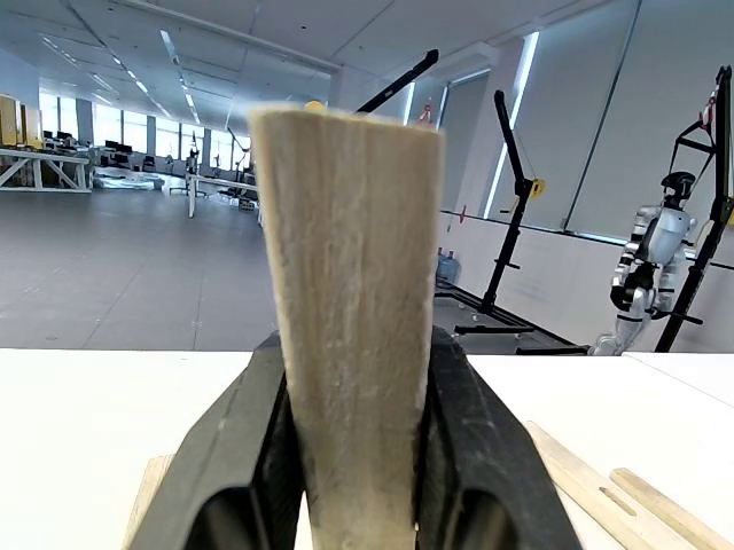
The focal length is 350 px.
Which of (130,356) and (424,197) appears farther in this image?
(130,356)

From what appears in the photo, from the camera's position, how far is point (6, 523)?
194mm

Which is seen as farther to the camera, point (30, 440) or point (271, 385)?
point (30, 440)

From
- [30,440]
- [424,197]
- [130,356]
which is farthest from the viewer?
[130,356]

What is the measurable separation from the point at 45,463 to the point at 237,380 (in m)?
0.28

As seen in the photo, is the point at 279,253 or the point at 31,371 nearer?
the point at 279,253

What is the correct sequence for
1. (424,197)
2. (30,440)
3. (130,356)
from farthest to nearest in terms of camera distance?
1. (130,356)
2. (30,440)
3. (424,197)

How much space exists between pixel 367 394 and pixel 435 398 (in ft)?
0.04

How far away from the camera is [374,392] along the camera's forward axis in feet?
0.20

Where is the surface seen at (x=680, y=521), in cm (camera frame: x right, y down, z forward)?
(23.9, 16.9, 26.0)

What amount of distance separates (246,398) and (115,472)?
259 mm

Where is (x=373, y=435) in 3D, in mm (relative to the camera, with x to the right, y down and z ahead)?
(1, 25, 63)

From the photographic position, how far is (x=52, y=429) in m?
0.27

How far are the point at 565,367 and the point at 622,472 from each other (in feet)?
0.90

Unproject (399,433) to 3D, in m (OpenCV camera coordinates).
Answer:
(0.006, 0.024, 0.063)

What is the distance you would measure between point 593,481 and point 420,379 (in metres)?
0.34

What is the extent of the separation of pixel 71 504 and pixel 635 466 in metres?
0.48

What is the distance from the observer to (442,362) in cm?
7.0

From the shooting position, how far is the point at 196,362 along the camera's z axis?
0.38 meters

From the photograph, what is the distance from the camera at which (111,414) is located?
0.29 m

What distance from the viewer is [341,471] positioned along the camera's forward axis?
0.07 metres

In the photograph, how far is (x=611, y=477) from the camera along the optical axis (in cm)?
30.4

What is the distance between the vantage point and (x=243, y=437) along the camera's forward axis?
5.5 cm
